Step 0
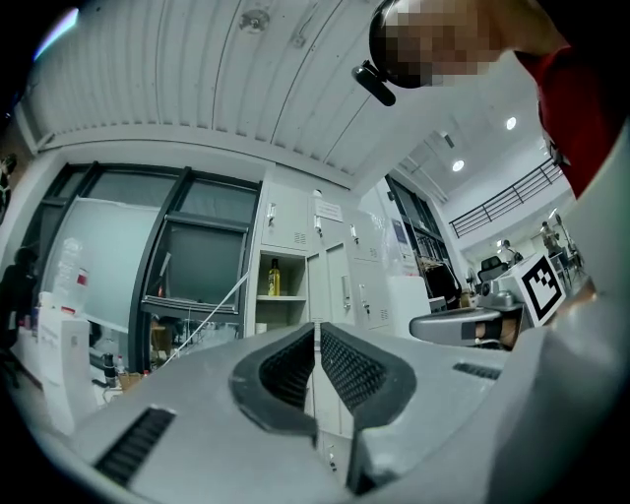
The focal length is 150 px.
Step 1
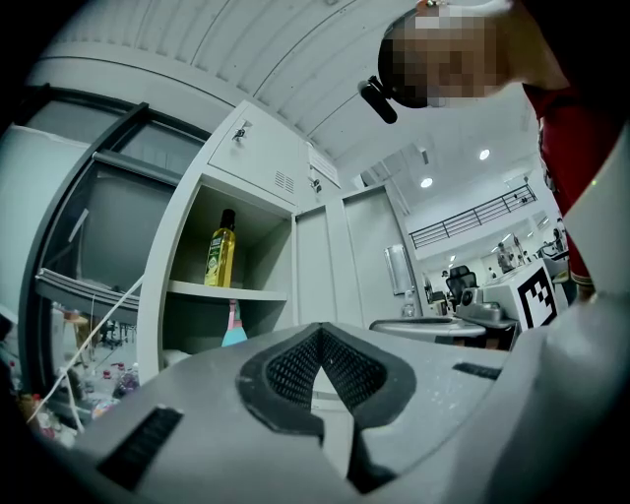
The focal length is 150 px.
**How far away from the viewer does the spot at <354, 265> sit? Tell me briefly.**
Estimated at 0.28 metres.

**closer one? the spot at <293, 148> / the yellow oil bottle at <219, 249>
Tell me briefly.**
The yellow oil bottle at <219, 249> is nearer the lens.

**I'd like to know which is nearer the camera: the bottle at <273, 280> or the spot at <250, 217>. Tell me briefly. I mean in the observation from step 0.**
That would be the bottle at <273, 280>.

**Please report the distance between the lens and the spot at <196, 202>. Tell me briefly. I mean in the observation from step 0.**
About 1.39 metres.

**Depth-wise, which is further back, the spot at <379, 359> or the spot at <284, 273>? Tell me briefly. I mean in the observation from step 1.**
I'd go with the spot at <284, 273>.

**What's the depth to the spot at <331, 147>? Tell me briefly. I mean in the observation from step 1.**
Roughly 1.68 metres from the viewpoint.

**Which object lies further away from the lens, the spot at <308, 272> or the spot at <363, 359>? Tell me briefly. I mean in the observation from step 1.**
the spot at <308, 272>

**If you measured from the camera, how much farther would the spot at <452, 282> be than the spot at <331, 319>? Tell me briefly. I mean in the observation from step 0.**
Looks like 1.39 metres.

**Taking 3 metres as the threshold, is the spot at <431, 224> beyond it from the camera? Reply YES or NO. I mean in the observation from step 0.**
YES

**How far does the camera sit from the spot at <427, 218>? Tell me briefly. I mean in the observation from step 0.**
Looks like 4.33 metres.

